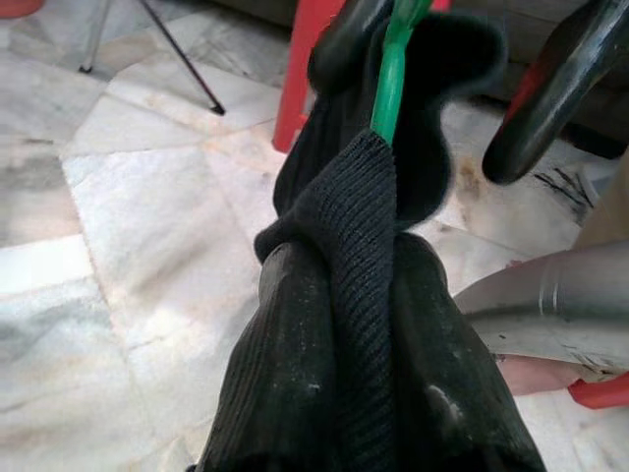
Seen from the camera, of point (337, 184) and point (196, 221) the further one is point (196, 221).
The camera sees point (29, 345) at a depth of 76 cm.
The z-distance from the camera to point (581, 288) is 33 cm.
Of point (95, 337) and point (568, 284), the camera is farther from point (95, 337).
From the lens, point (118, 426) is about 71 cm away.
The estimated distance from point (29, 345) to point (581, 288) is 91 cm.
The straight-line distance between point (118, 426) and point (196, 221) is 45 cm.
